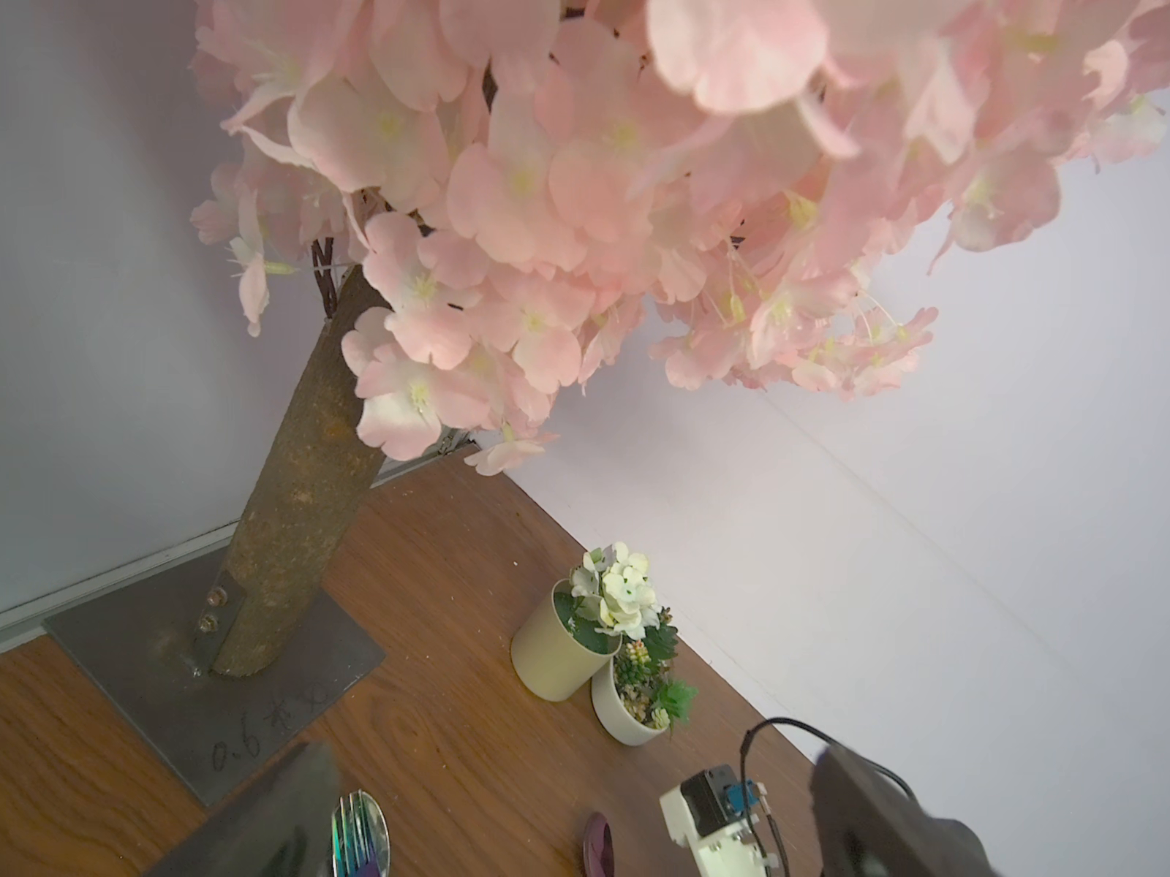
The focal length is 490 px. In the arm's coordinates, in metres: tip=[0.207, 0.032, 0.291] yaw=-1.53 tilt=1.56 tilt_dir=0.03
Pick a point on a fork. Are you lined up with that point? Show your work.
Fork: at (357, 826)
Where the gripper would land if it went straight down: below the picture
Offset right in the picture ≈ 0.040 m
Offset up in the picture ≈ 0.108 m
Picture right, in the arm's axes = (cos(yaw), sin(yaw)) = (cos(-1.53), sin(-1.53)) = (0.041, -0.999)
Picture up, in the arm's axes = (-sin(yaw), cos(yaw)) = (0.999, 0.041)
Move = offset right · picture right + offset up · picture up = 0.040 · (0.041, -0.999) + 0.108 · (0.999, 0.041) = (0.110, -0.036) m
Goal = tip + move = (0.207, 0.032) + (0.110, -0.036) = (0.317, -0.004) m
Length of the move = √(0.110² + (-0.036)²) = 0.116 m
Lined up (within 0.02 m)? 0.116 ≥ 0.02, so no
